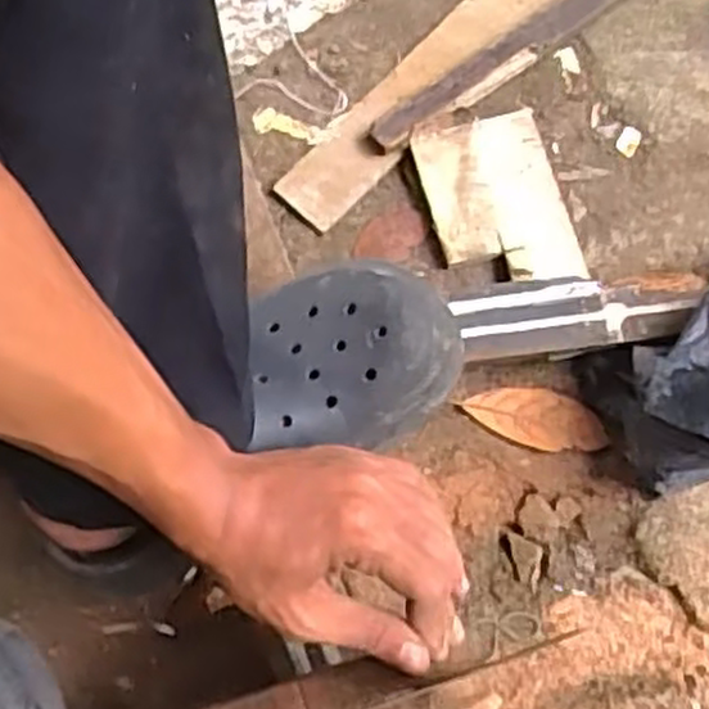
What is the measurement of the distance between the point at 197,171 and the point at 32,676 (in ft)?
1.101

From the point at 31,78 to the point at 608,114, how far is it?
591mm

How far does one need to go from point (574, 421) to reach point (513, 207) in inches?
6.69

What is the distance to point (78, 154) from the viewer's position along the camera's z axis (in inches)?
13.08

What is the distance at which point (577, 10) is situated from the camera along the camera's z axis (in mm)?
780

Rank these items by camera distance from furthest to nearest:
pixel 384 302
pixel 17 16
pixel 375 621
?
1. pixel 384 302
2. pixel 375 621
3. pixel 17 16

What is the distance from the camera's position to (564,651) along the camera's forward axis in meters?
0.688

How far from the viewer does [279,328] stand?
1.817 ft

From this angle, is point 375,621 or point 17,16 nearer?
point 17,16

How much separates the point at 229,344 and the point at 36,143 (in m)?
0.154

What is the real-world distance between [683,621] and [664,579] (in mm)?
29

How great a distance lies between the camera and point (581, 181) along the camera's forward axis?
2.515ft

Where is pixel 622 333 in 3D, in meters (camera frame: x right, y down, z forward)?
(0.190, -0.018, 0.689)

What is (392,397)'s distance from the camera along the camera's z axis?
1.725 ft

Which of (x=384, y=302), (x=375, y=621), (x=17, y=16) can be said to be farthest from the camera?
(x=384, y=302)

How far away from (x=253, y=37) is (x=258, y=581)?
0.537m

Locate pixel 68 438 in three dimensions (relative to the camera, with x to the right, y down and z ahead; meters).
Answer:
(-0.106, 0.030, 0.355)

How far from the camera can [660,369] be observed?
0.646 metres

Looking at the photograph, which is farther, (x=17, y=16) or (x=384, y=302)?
(x=384, y=302)

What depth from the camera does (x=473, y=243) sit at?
29.16 inches

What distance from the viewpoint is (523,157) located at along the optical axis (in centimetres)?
75.3

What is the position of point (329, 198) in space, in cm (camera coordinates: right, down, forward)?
(-2.1, -12.9, 76.9)
